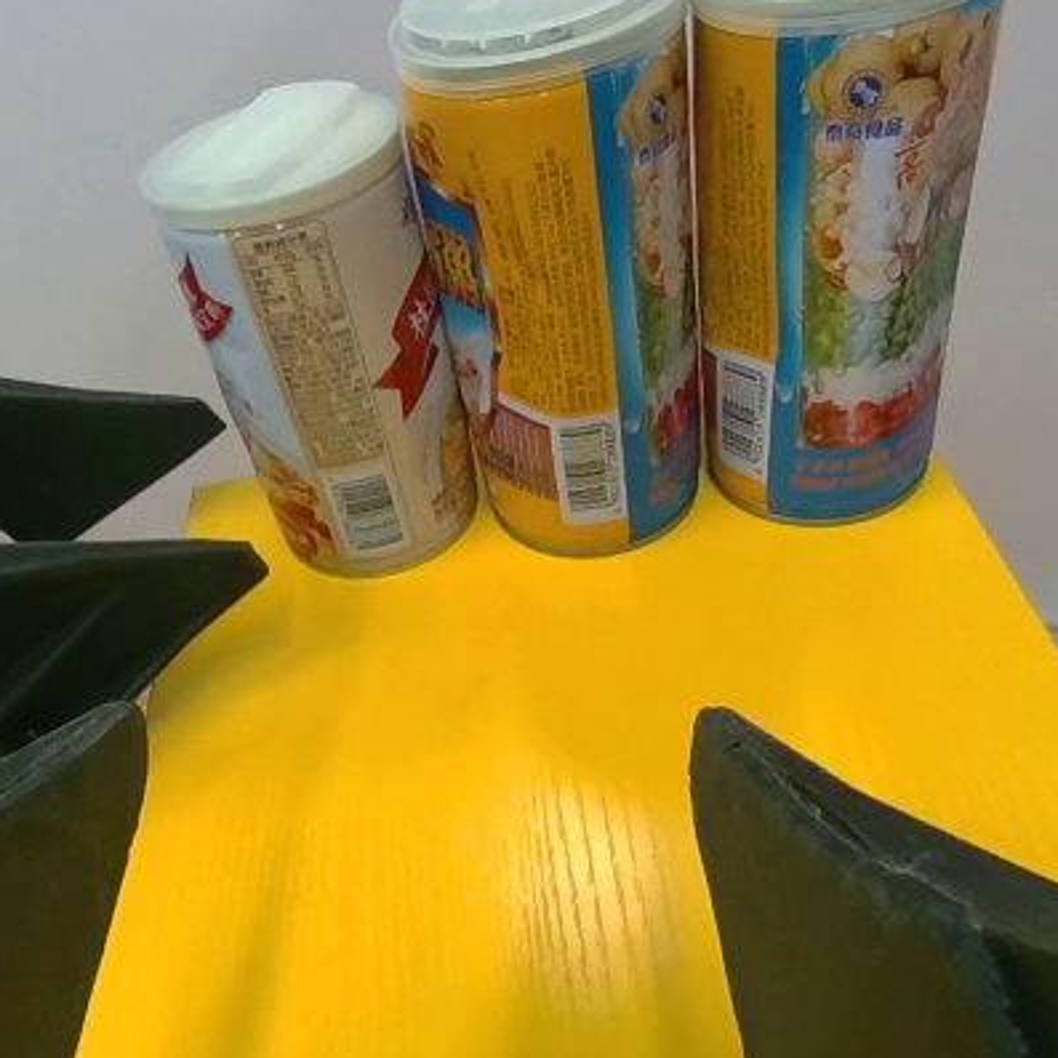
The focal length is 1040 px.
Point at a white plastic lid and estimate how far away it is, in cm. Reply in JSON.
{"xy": [481, 25], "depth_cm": 21.6}
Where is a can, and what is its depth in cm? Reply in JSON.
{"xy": [286, 206], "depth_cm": 23.6}
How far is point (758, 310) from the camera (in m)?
0.261
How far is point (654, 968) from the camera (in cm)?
21.3
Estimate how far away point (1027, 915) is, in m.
0.076
